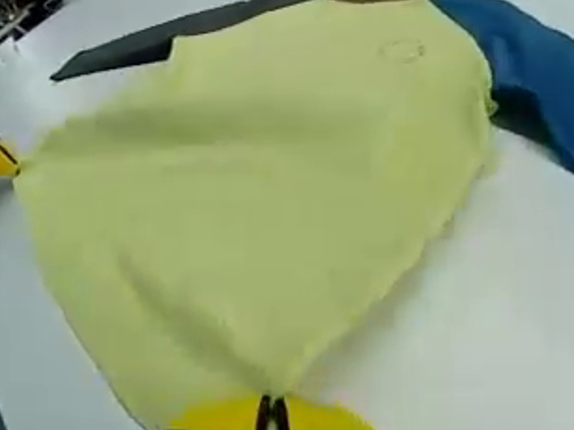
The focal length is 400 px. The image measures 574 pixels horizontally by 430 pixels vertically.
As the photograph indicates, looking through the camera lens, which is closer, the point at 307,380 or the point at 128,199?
the point at 307,380

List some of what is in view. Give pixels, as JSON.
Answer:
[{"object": "grey sleeve", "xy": [180, 30]}]

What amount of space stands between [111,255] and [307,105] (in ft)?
0.473

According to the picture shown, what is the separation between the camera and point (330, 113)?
0.219 meters

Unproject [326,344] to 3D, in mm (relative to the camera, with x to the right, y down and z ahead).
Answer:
(15, 47, 138)

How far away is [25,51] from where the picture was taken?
90.6cm

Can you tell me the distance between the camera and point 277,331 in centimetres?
14.3

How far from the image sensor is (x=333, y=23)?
323 mm

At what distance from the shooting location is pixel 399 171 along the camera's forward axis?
0.180 metres

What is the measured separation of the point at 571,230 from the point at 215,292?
0.160m

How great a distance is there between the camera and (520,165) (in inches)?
6.81

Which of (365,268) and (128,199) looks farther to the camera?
(128,199)

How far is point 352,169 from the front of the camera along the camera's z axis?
189 millimetres

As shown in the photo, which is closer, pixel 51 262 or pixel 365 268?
pixel 365 268

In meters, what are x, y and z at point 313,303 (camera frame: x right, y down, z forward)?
(0.010, 0.034, 0.148)

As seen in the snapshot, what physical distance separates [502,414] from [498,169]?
117mm

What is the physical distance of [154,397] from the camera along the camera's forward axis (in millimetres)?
144

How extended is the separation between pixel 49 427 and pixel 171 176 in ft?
0.531
